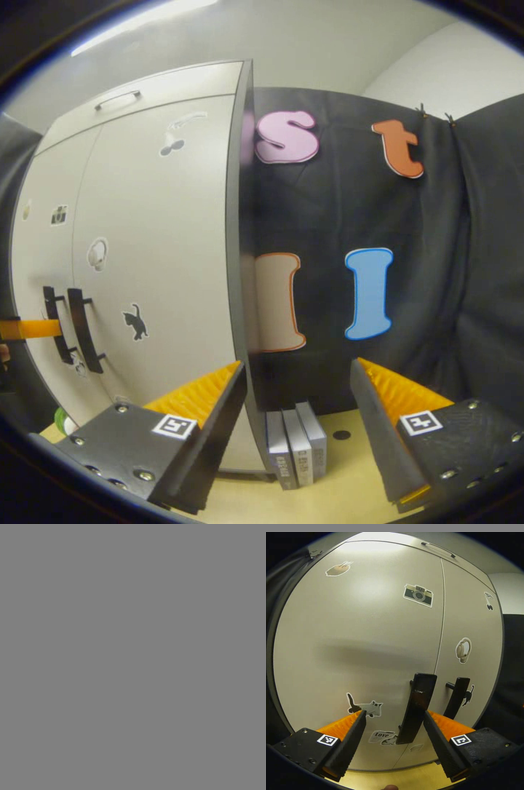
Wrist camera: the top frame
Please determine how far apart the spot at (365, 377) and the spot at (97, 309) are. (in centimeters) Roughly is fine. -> Approximately 34 centimeters.
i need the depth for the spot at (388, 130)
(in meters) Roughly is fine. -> Approximately 0.57 meters.
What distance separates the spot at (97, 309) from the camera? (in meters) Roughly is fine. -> Approximately 0.27 meters.
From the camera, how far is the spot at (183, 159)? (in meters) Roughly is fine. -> Approximately 0.27 meters.
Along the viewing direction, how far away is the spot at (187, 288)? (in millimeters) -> Approximately 266 millimeters.
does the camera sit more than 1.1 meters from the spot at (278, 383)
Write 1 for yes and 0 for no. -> 0
